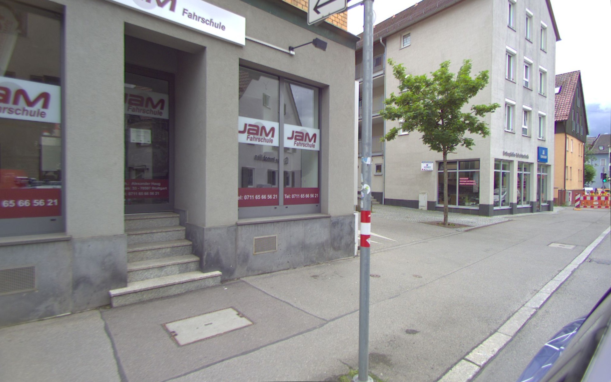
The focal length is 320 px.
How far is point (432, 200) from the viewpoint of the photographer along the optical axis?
18.6m

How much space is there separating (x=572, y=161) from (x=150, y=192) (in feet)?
130

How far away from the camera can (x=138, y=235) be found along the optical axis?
14.8 ft

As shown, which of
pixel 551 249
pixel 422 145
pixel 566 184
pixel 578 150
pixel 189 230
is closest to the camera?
pixel 189 230

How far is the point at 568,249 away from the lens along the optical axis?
25.8 ft

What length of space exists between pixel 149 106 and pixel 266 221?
2635 millimetres

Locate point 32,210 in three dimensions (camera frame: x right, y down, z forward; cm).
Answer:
(-292, 25, 343)

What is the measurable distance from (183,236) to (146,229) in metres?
0.53

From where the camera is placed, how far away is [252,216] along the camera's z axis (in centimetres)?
514

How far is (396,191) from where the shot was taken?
20732 millimetres

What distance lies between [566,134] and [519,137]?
18437 millimetres

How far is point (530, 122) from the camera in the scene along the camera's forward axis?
18873 millimetres

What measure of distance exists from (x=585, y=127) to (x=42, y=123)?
46250mm

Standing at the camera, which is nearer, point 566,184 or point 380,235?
point 380,235

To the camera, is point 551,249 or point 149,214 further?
point 551,249

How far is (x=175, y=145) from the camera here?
212 inches

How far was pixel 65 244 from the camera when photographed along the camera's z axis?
3363 mm

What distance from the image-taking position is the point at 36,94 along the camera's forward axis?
3394mm

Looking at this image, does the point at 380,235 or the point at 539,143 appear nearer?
the point at 380,235

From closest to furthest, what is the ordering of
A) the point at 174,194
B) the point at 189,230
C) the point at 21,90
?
the point at 21,90 < the point at 189,230 < the point at 174,194

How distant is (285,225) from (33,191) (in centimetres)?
329

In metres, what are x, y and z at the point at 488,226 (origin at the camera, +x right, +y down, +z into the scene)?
(6.90, 1.39, 11.66)

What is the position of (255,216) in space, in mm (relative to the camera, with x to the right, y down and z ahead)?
(-752, 463, 5192)
